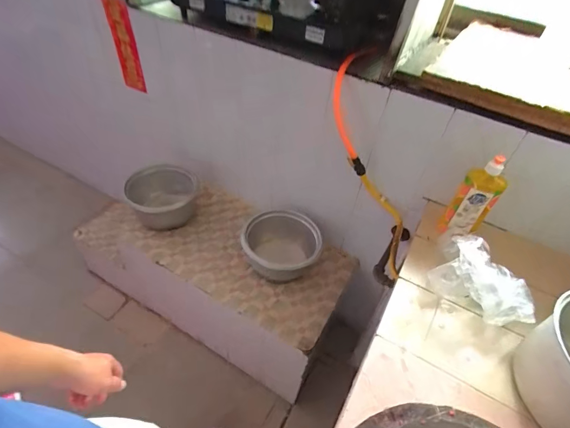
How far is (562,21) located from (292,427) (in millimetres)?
1569

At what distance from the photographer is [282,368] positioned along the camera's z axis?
1.338 m

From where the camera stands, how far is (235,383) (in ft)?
4.105

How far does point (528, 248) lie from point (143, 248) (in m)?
1.124

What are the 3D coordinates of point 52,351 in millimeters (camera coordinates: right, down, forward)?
(-332, 197, 476)

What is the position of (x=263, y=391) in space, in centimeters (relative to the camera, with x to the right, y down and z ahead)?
(-7.8, 66.3, 123.1)

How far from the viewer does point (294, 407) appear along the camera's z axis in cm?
124.5

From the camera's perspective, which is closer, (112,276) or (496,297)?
(496,297)

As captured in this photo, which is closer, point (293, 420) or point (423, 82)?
point (423, 82)

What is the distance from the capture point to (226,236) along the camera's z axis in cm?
122.4

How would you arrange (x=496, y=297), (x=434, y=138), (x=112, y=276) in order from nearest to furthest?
(x=496, y=297), (x=434, y=138), (x=112, y=276)

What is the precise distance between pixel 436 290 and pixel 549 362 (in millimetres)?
207

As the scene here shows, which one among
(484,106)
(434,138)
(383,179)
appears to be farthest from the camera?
(383,179)

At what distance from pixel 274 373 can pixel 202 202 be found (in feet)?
2.475

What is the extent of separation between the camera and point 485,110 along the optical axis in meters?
0.679

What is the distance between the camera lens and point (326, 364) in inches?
53.54

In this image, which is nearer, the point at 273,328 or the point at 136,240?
the point at 273,328

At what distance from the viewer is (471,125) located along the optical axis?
770 millimetres

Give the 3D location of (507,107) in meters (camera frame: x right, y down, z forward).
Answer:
(0.440, -0.211, 0.650)

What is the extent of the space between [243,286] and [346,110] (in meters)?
0.616

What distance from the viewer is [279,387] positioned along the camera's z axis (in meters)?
1.320

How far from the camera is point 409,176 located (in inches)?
37.17

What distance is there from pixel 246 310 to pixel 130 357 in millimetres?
585
